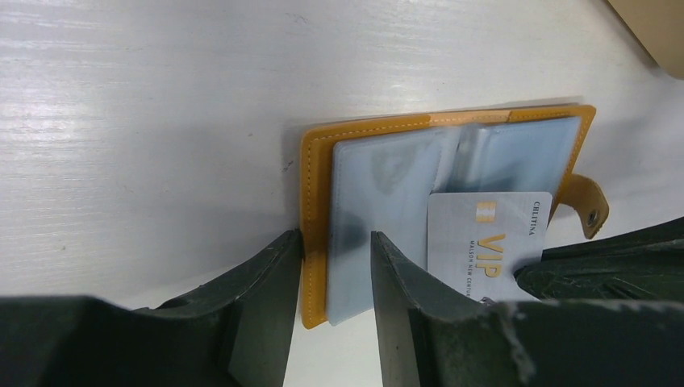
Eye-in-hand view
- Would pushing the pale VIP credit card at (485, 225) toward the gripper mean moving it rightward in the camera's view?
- no
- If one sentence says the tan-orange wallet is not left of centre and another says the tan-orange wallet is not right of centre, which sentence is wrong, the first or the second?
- the second
